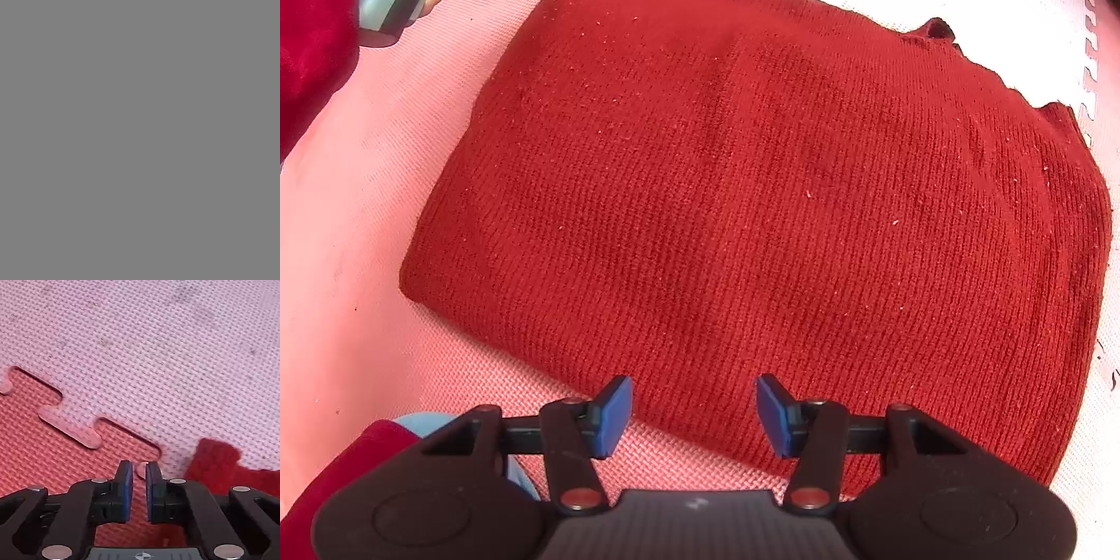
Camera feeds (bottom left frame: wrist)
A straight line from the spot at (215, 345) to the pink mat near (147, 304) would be 56 mm long.
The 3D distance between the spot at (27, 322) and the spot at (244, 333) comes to 156 mm.
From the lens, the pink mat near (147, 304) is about 197 mm away.
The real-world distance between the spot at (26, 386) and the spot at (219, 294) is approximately 155 mm.
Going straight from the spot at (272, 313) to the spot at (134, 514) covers 178 mm.
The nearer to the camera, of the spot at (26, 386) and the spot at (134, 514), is the spot at (134, 514).
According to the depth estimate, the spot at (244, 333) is 198 mm from the camera.
